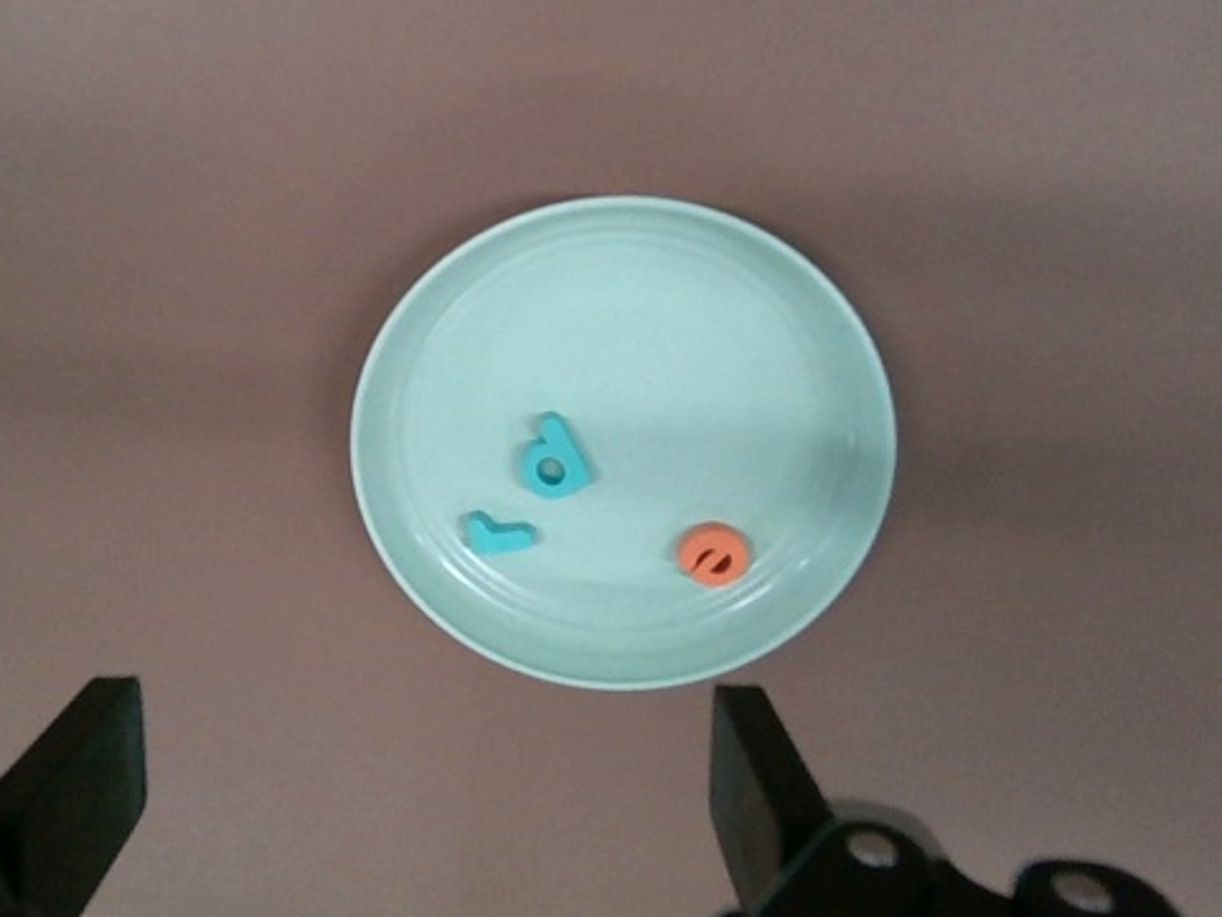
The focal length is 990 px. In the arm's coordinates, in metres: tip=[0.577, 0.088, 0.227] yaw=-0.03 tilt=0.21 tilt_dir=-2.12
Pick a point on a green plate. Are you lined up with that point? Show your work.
Green plate: pixel (626, 440)
Spot straight below the gripper: (527, 338)
Offset right in the image ≈ 0.038 m
Offset up in the image ≈ -0.042 m
Image right, in the arm's axes = (cos(yaw), sin(yaw)) = (cos(-0.03), sin(-0.03)) = (1.000, -0.030)
Image up, in the arm's axes = (-sin(yaw), cos(yaw)) = (0.030, 1.000)
Move = offset right × image right + offset up × image up = 0.038 × (1.000, -0.030) + (-0.042) × (0.030, 1.000) = (0.037, -0.043) m
Goal = tip + move = (0.577, 0.088) + (0.037, -0.043) = (0.614, 0.045) m
Distance to move = √(0.037² + (-0.043)²) = 0.057 m
Lined up (within 0.02 m)? 0.057 ≥ 0.02, so no
